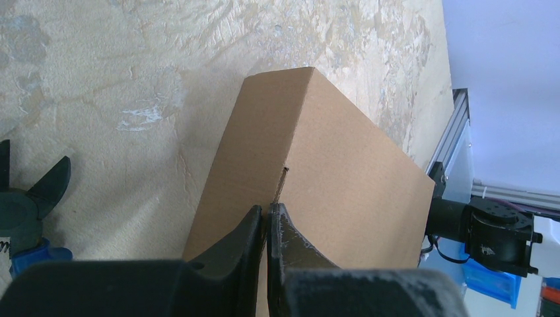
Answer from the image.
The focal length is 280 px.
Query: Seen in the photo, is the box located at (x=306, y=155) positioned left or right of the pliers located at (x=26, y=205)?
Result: right
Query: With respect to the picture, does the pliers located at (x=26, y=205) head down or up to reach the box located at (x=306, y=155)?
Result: up
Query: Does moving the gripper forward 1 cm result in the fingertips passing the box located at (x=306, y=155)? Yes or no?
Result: no
